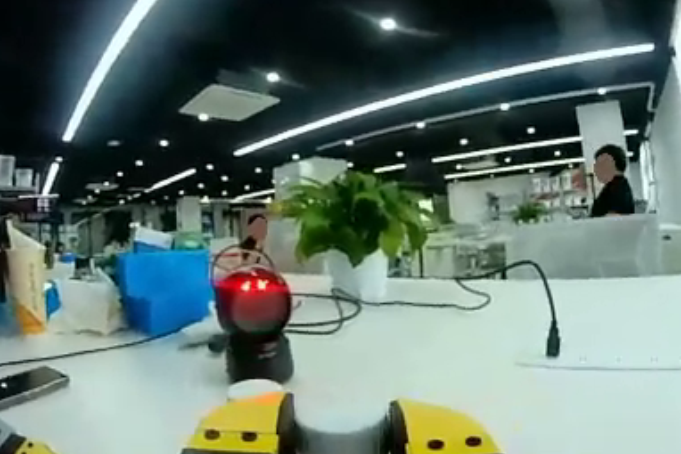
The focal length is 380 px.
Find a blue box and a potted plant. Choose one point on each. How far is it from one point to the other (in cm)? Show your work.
Blue box: at (164, 285), depth ≈ 59.0 cm
Potted plant: at (359, 219), depth ≈ 82.7 cm
Difference across the image ≈ 35.9 cm
Depth difference = 82.7 − 59.0 = 23.7 cm
Distance = √(difference across the image² + depth difference²) = √(35.9² + 23.7²) = 43.0 cm
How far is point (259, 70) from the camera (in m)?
3.733
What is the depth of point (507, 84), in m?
4.170
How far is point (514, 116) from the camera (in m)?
4.755
